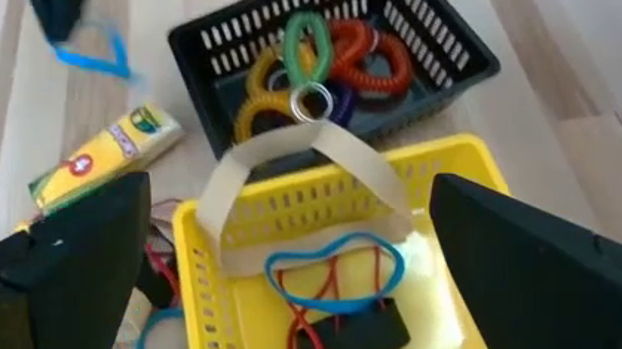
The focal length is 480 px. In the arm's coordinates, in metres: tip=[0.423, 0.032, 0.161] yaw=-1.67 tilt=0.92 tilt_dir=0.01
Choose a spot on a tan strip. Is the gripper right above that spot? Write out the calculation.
Tan strip: pixel (259, 147)
Going straight down, the gripper lands at: (312, 309)
Error right in the image ≈ -0.021 m
Error up in the image ≈ 0.073 m
Image right, in the arm's axes = (cos(yaw), sin(yaw)) = (cos(-1.67), sin(-1.67)) = (-0.099, -0.995)
Image up, in the arm's axes = (-sin(yaw), cos(yaw)) = (0.995, -0.099)
Move = error right × image right + error up × image up = -0.021 × (-0.099, -0.995) + 0.073 × (0.995, -0.099) = (0.075, 0.014) m
Goal = tip + move = (0.423, 0.032) + (0.075, 0.014) = (0.498, 0.046) m
Length of the move = √(0.075² + 0.014²) = 0.076 m
Lined up (within 0.02 m)? 0.076 ≥ 0.02, so no
